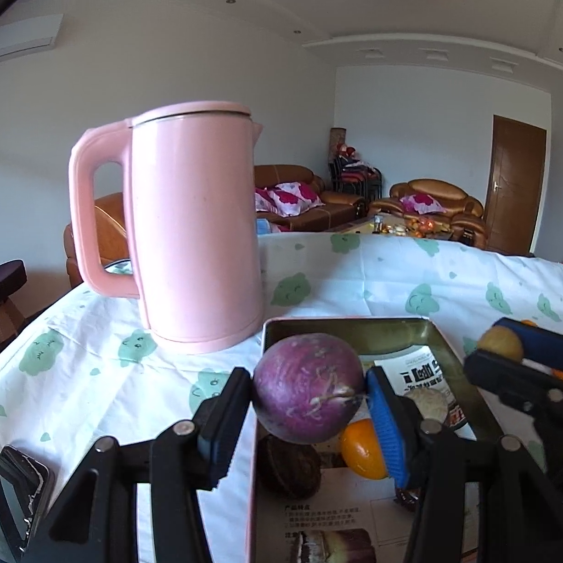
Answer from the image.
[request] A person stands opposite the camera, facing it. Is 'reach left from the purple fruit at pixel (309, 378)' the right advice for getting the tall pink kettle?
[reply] no
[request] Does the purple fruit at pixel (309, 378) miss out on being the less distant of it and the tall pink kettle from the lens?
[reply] no
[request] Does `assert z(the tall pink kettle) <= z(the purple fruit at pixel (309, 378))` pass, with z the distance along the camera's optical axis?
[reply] no
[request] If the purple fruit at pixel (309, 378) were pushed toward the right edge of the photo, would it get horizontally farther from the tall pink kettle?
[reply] yes
